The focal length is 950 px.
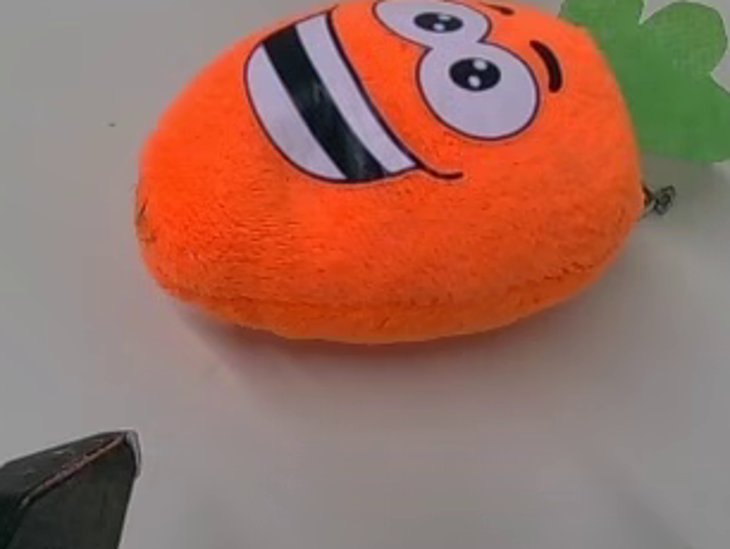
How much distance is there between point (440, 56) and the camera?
6.29 inches

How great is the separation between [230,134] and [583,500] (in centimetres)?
8.6

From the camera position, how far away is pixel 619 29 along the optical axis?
20.1cm

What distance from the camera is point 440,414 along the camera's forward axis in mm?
168

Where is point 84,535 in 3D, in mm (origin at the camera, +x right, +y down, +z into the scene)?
(-26, 24, 85)

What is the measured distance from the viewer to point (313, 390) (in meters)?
0.169

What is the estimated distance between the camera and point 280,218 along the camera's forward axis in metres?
0.151

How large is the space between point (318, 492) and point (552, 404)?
4.6cm

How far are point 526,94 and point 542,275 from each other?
0.100 feet

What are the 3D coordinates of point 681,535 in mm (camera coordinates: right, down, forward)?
(54, 44, 156)

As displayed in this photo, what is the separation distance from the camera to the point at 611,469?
0.164 m

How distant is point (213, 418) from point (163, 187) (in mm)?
41

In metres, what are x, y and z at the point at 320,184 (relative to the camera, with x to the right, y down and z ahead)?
(-0.007, -0.014, 0.152)

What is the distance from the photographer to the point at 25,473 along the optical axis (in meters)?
0.081

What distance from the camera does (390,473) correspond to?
162mm

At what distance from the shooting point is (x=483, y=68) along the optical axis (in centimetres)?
16.0

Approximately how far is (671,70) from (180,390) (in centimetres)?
11.8

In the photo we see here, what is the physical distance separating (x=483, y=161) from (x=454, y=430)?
1.90 inches
